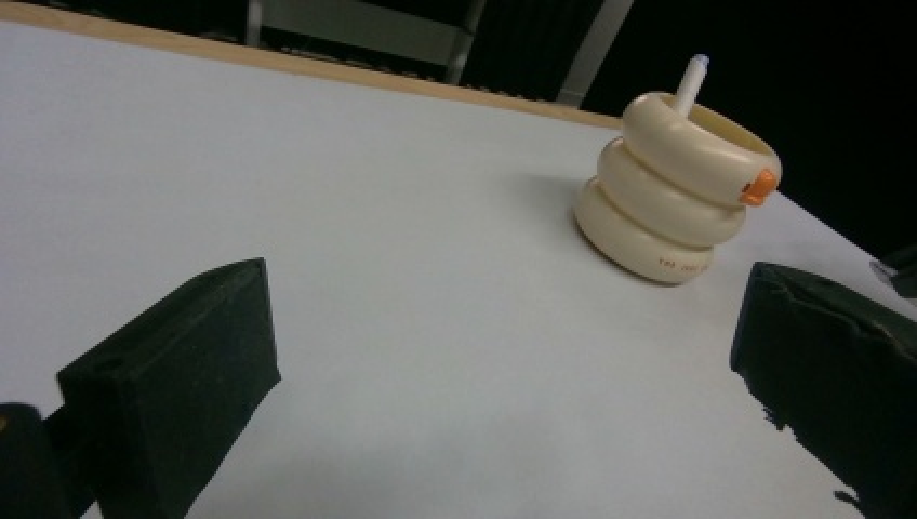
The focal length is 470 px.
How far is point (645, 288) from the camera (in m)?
0.307
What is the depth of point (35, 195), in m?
0.194
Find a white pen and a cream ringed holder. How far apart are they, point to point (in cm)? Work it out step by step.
White pen: pixel (688, 81), depth ≈ 28.6 cm
Cream ringed holder: pixel (671, 195), depth ≈ 27.9 cm
Gap in the image plane ≈ 7.3 cm
Depth gap = 28.6 − 27.9 = 0.7 cm
Total distance = √(gap in the image plane² + depth gap²) = √(7.3² + 0.7²) = 7.3 cm
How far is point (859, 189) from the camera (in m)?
0.803
